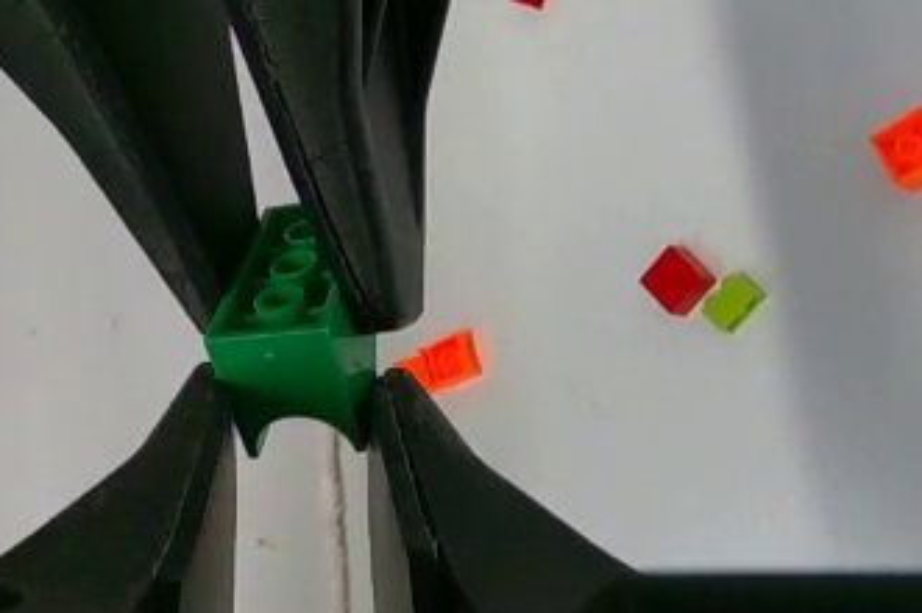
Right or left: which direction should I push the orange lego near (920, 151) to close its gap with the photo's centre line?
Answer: left
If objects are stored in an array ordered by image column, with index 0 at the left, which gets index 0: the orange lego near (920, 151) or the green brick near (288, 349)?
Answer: the green brick
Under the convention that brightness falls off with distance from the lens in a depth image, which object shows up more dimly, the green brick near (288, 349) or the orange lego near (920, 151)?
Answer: the orange lego
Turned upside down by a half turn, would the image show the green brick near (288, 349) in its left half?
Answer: no
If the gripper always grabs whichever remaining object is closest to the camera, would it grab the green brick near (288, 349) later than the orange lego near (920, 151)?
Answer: no
